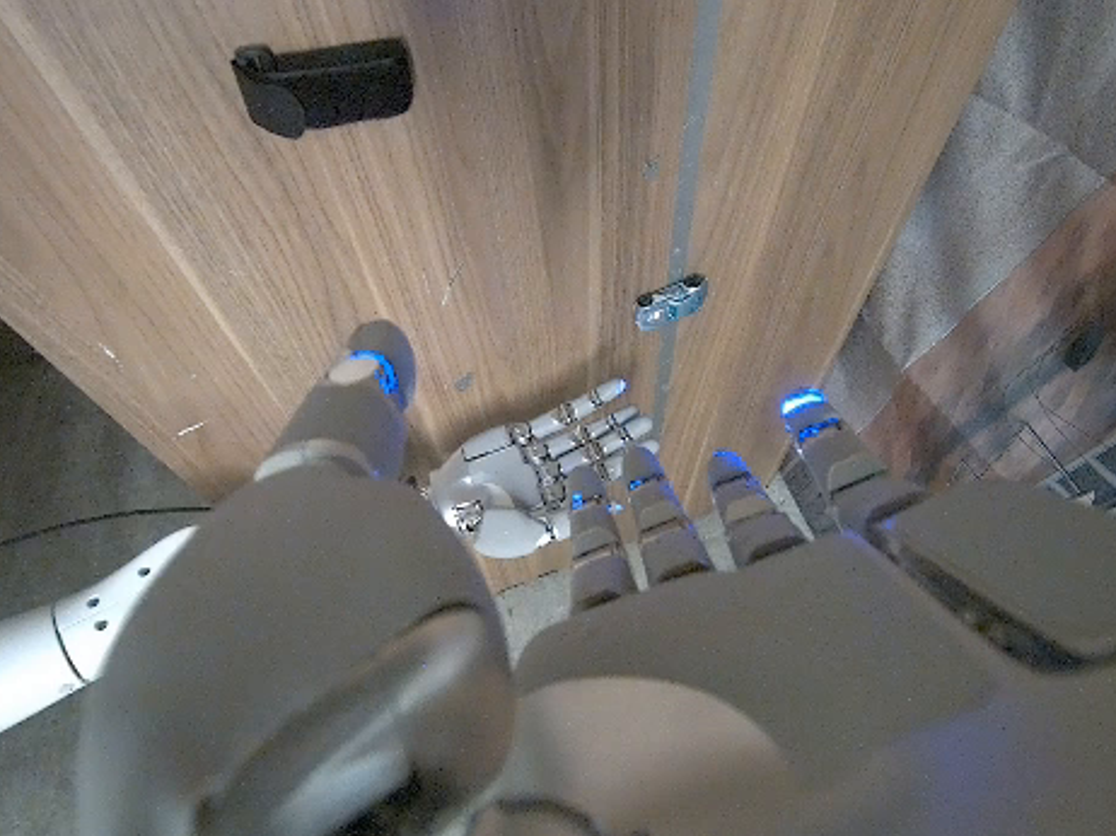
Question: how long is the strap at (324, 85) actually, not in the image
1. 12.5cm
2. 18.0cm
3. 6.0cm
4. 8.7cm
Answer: 4

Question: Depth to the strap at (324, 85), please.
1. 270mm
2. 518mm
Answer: 1

